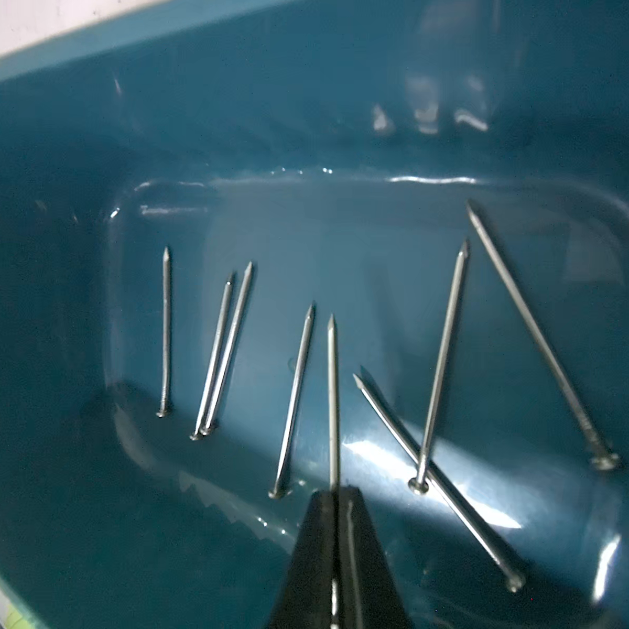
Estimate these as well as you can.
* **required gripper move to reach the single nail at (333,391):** Left: 0 cm, then up: 1 cm, then forward: 4 cm.
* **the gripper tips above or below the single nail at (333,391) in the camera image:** Below.
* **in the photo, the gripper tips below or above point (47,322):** Below.
